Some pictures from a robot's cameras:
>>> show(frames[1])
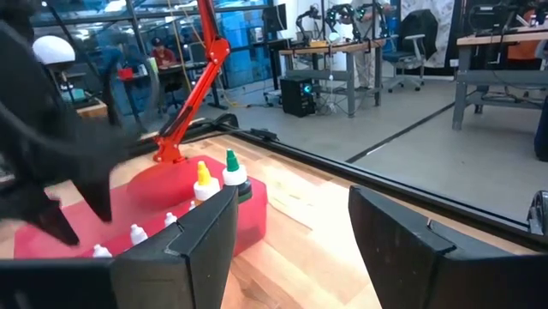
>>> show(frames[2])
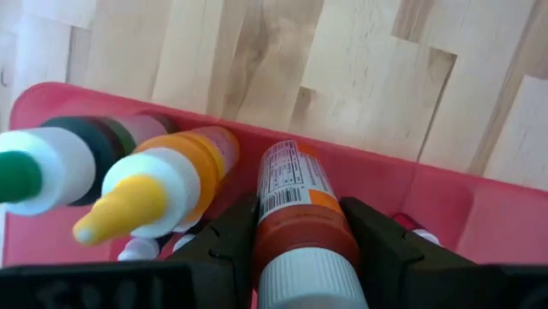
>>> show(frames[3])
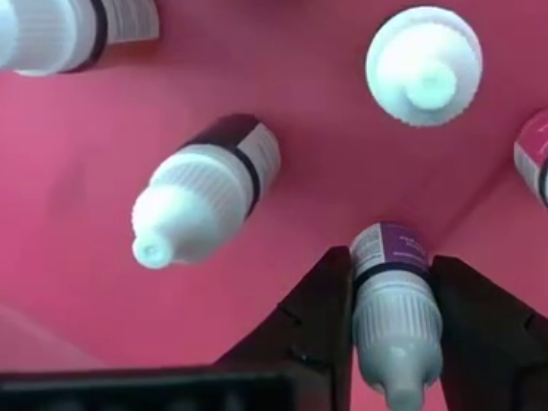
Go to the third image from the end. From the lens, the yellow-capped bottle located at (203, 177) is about 0.30m away.
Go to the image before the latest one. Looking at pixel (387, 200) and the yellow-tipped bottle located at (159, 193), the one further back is pixel (387, 200).
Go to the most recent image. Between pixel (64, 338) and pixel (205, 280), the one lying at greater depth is pixel (64, 338).
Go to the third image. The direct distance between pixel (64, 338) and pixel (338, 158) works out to 0.10m.
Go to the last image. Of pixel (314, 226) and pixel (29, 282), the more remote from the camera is pixel (29, 282).
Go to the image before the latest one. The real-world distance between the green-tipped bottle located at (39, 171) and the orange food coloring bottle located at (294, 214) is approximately 0.08m.
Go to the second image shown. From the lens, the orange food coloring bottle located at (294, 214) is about 0.08m away.
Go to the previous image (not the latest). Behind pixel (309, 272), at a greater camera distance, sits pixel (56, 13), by 0.10m.
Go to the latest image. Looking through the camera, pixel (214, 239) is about 0.09m away.
